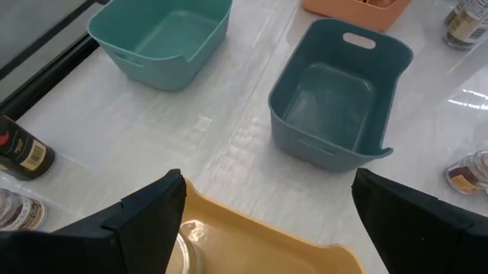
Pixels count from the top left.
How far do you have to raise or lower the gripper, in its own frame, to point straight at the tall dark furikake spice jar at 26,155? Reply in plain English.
In the end effector's frame, the vertical correction needed to align with the tall dark furikake spice jar at 26,155 is 5.4 cm down.
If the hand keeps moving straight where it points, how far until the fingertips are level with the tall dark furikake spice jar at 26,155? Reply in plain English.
Along where the gripper points, the separation between its tips and the tall dark furikake spice jar at 26,155 is 15.0 cm.
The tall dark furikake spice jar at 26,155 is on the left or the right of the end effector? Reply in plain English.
The tall dark furikake spice jar at 26,155 is positioned to the gripper's left.
